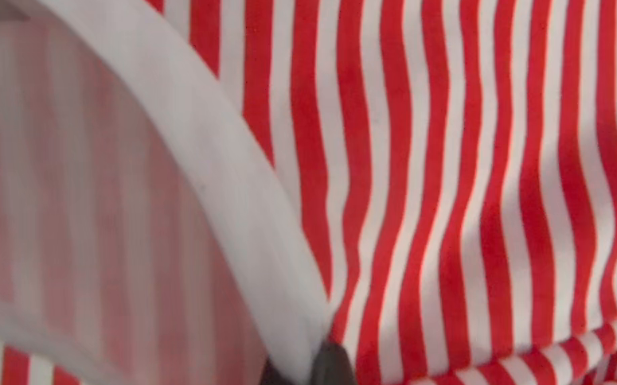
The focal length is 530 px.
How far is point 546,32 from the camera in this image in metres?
0.125

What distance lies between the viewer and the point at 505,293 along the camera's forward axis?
0.150 meters

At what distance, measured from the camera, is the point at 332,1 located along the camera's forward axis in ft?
0.344

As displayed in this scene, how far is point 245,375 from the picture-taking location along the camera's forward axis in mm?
111

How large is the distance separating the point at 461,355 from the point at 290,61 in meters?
0.092

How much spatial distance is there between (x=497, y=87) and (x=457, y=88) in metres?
0.012

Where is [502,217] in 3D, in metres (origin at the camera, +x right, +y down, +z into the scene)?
(0.050, 0.005, 0.142)

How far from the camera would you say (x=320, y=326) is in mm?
108

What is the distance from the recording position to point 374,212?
12.5 cm

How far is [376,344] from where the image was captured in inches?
5.67

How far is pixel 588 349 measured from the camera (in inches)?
6.69

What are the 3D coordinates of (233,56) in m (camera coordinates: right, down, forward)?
(-0.015, -0.025, 0.102)

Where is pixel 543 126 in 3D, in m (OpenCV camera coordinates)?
(0.060, -0.016, 0.136)

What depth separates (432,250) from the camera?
0.139 metres
